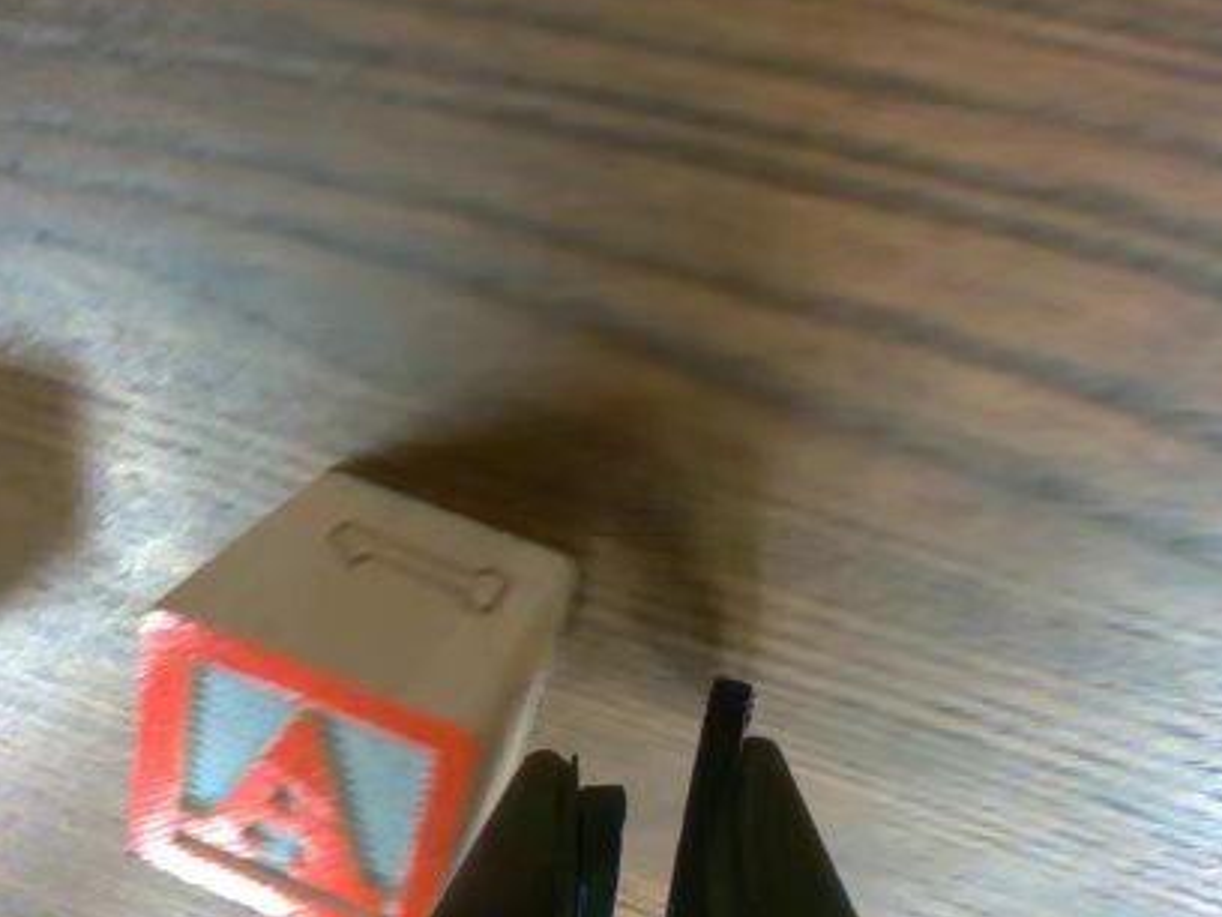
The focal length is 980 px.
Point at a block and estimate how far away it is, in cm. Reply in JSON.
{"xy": [348, 645], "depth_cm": 8.3}
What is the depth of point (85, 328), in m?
0.107
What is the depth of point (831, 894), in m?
0.064
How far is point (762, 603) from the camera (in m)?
0.100
